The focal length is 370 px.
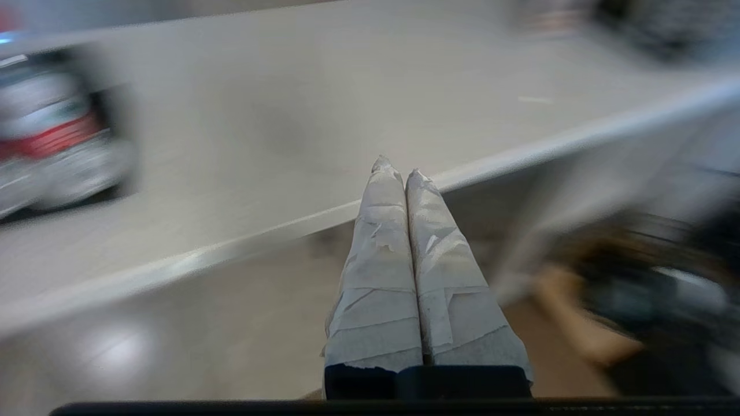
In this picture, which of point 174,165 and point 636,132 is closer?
point 174,165

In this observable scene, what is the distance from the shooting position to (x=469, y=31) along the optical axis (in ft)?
2.838

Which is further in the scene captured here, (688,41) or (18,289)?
(688,41)

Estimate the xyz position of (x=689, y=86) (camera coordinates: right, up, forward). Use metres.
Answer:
(0.680, 0.269, 0.784)

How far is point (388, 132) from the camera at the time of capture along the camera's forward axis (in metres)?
0.615

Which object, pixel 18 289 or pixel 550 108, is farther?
pixel 550 108

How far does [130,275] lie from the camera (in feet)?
1.364

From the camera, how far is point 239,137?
1.881 ft

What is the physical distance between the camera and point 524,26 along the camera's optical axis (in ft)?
2.977

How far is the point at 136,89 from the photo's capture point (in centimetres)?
62.3

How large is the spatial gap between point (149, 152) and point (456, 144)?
0.468 meters

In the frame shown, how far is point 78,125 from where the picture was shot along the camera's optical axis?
435mm

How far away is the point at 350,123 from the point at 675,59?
2.484 ft

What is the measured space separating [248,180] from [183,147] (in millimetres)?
121

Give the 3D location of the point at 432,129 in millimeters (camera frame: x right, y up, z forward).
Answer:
(102, 139, 629)

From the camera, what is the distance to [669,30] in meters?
0.786

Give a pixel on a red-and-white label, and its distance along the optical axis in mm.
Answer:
(51, 139), 424 mm

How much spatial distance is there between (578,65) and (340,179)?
632mm
